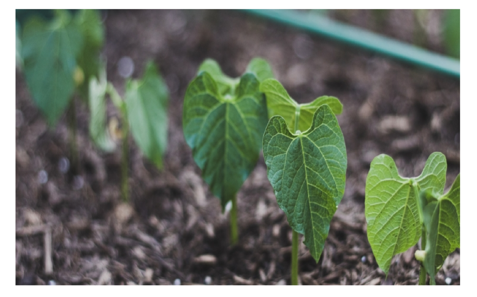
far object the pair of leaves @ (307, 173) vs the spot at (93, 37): the spot at (93, 37)
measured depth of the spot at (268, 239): 42 cm
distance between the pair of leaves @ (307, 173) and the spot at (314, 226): 3 cm
